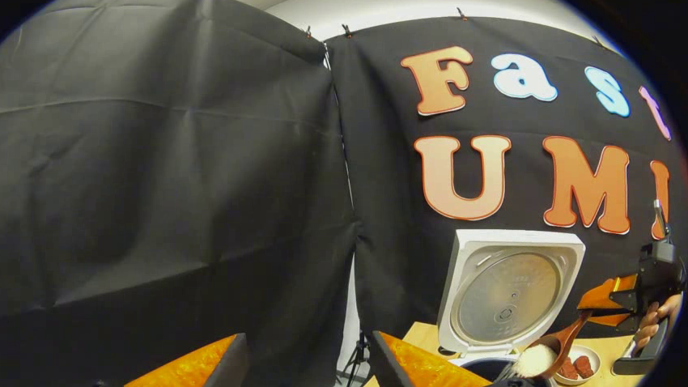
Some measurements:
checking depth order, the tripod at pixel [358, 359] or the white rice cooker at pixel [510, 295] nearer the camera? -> the white rice cooker
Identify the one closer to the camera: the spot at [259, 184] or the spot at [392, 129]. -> the spot at [259, 184]
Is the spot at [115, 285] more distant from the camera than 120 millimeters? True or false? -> true
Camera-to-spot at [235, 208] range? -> about 541 millimeters
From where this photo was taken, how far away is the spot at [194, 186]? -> about 452 millimeters
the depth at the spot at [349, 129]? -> about 1043 millimeters
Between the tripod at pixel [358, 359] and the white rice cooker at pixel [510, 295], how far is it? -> about 1073 millimeters
